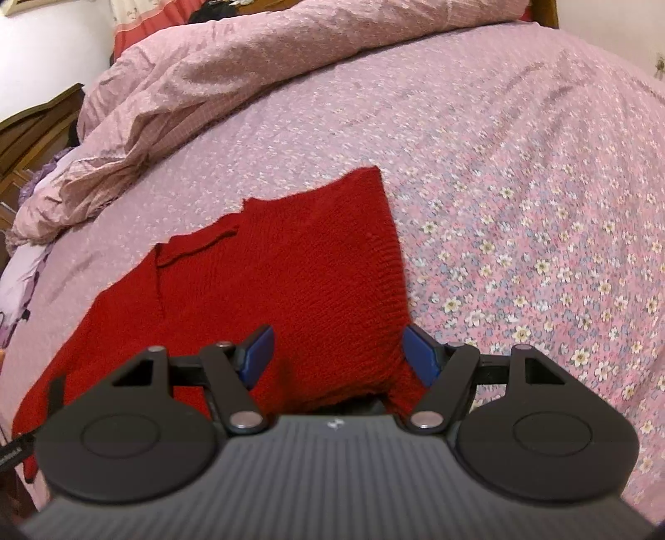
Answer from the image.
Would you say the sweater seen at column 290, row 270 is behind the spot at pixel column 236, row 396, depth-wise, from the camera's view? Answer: yes
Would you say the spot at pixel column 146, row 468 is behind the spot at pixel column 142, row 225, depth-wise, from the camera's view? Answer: no
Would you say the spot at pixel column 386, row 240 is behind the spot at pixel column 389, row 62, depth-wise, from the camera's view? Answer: no
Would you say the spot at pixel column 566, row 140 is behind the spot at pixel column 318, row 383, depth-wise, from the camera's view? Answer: yes
